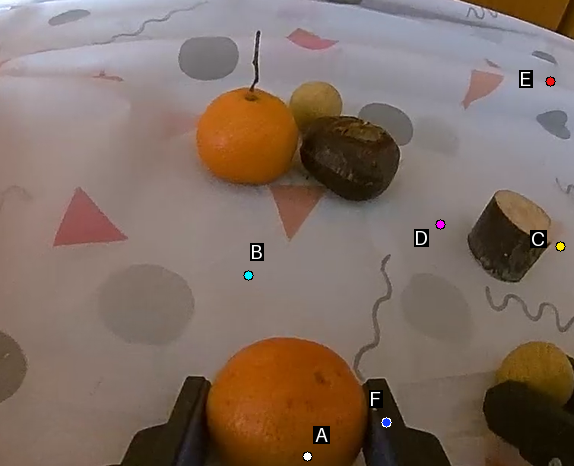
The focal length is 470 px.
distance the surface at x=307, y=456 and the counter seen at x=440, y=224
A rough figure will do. 13 cm
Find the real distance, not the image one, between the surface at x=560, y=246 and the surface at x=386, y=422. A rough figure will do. 16 cm
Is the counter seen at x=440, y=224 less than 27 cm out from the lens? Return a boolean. true
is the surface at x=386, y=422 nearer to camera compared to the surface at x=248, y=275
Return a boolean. true
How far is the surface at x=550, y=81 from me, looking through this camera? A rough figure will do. 33 cm
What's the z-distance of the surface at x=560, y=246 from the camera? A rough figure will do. 21 cm
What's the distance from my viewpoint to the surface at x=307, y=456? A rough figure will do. 9 cm
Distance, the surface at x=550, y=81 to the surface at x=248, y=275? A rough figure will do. 32 cm
